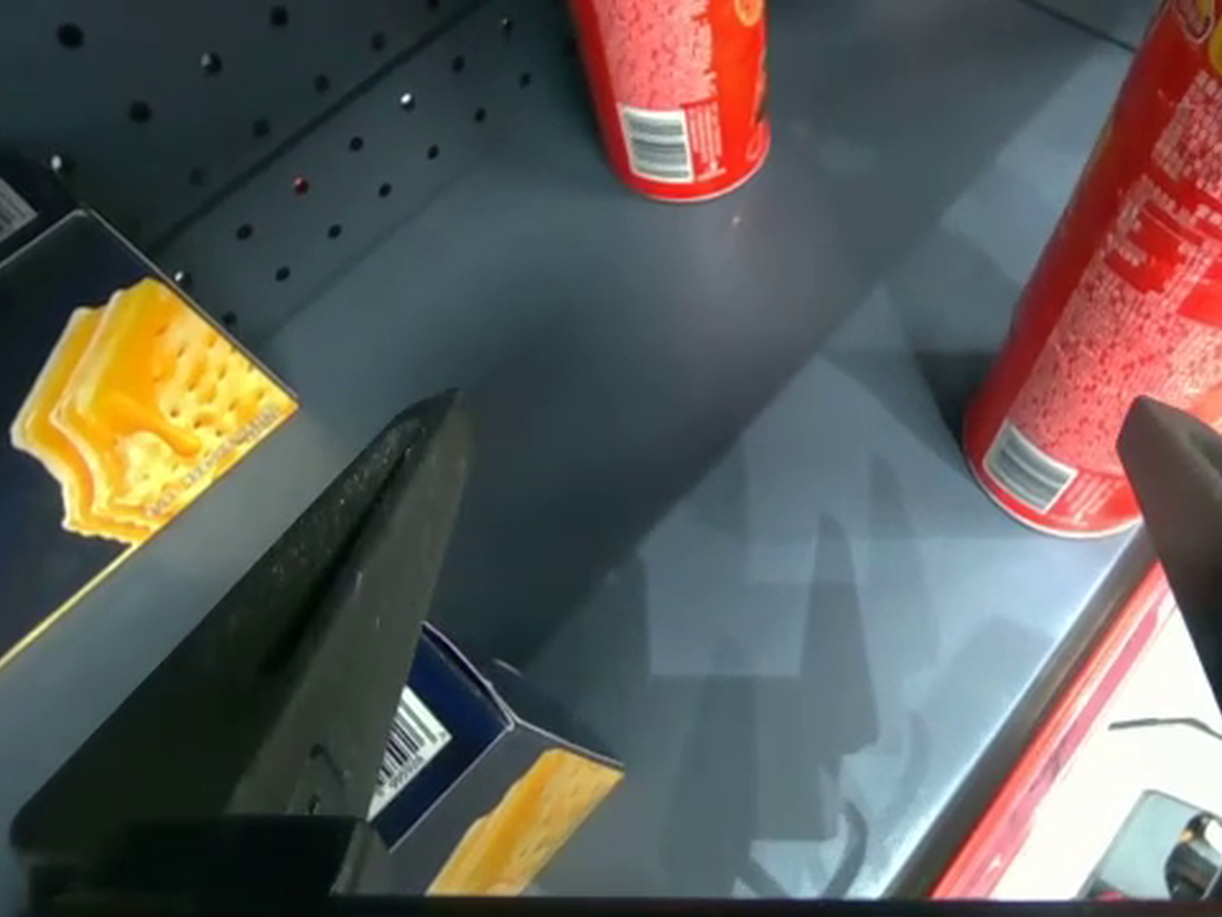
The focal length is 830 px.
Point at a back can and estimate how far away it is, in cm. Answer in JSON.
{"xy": [675, 92], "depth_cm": 26.8}
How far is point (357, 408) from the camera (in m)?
0.298
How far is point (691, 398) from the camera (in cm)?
28.9
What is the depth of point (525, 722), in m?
0.179
